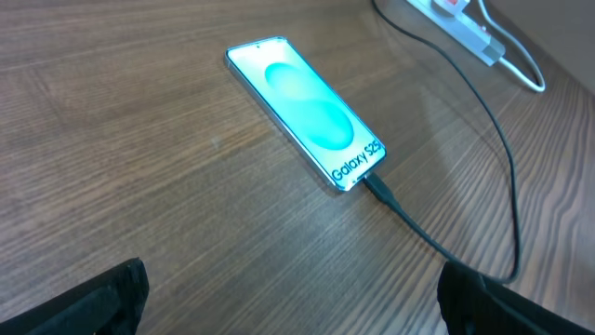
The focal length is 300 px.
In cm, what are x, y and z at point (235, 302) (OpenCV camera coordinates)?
(-3.2, 7.0, 15.6)

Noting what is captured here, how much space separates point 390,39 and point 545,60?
50.7 cm

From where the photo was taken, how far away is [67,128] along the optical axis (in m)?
0.17

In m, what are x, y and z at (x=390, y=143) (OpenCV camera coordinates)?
(0.085, -0.022, 0.277)

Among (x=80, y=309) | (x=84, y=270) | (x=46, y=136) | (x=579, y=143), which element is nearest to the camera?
(x=80, y=309)

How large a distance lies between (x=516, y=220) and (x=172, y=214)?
12.55 inches

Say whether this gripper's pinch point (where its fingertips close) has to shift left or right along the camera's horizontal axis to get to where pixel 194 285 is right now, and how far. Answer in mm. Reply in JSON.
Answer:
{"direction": "left", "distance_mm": 52}

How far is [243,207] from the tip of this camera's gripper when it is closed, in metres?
0.10

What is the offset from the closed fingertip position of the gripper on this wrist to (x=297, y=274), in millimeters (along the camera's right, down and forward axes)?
(1, 29, 82)

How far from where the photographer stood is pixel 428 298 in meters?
0.21

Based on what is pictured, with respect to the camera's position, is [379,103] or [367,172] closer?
[367,172]

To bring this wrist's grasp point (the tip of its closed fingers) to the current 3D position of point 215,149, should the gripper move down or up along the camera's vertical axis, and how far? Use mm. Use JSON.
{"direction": "up", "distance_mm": 46}

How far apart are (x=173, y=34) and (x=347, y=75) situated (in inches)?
6.45

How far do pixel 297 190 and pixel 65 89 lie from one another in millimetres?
154

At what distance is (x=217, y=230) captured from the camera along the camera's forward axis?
0.562ft

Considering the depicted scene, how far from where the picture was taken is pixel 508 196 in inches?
12.43

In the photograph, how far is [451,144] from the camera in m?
0.32

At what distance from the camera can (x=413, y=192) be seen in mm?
257

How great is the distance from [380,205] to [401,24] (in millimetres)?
318

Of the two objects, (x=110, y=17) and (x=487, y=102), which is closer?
(x=110, y=17)

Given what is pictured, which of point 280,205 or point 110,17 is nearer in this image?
point 280,205

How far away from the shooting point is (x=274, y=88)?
0.24 metres

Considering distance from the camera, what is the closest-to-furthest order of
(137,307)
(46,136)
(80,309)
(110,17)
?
1. (80,309)
2. (137,307)
3. (46,136)
4. (110,17)

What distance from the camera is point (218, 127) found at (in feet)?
0.68

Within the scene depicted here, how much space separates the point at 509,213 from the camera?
0.30m

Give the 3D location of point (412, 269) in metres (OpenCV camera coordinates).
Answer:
(0.082, 0.072, 0.214)

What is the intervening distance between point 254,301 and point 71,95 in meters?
0.16
